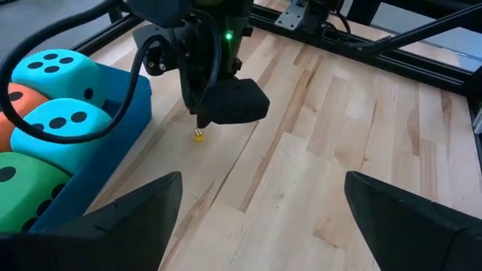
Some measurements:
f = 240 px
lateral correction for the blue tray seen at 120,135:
Left.
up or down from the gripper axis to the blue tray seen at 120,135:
Down.
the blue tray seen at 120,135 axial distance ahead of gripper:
203 mm.
